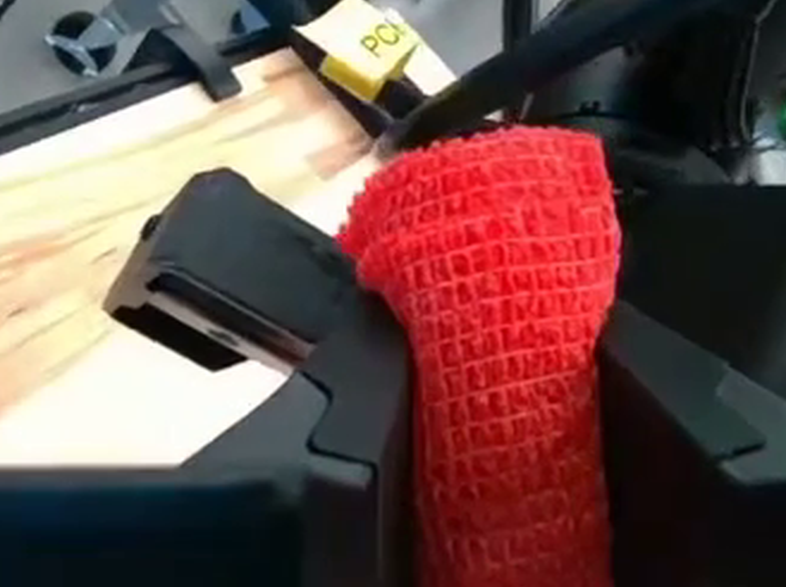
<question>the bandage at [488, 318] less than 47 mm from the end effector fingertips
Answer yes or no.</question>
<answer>Yes</answer>
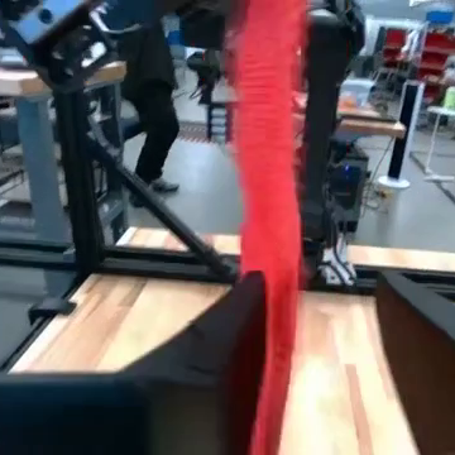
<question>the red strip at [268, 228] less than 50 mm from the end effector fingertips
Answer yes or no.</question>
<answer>Yes</answer>
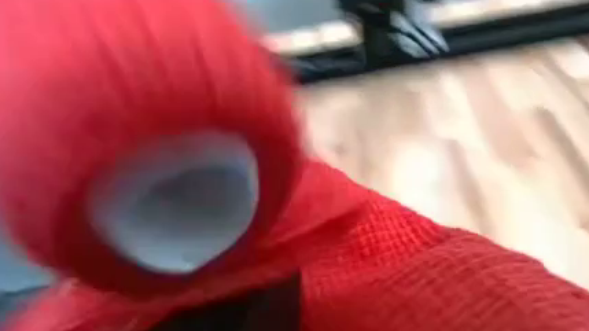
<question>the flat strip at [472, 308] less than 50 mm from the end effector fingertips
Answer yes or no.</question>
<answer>Yes</answer>
